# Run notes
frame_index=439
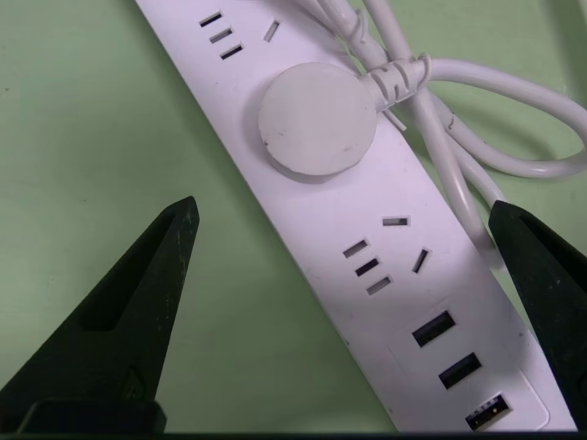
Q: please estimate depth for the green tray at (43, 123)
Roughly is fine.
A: 15 centimetres.
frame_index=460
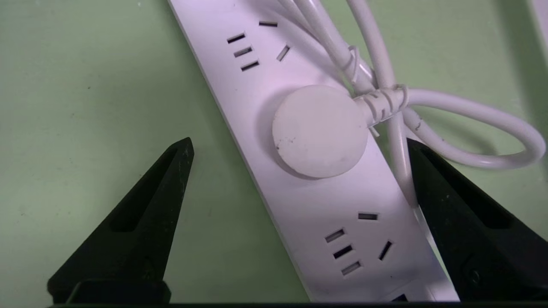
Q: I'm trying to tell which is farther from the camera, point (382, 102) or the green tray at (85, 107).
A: The green tray at (85, 107).
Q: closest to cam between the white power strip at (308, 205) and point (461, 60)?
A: The white power strip at (308, 205).
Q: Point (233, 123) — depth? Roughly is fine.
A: 11 centimetres.
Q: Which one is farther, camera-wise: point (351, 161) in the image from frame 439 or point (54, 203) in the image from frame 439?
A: Point (54, 203) in the image from frame 439.
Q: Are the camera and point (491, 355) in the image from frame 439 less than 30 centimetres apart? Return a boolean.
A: True
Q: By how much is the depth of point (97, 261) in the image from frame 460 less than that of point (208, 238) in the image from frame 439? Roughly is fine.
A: 8 centimetres.
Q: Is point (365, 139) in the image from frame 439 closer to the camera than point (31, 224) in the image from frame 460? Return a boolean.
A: True
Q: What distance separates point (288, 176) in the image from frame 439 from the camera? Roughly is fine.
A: 11 centimetres.
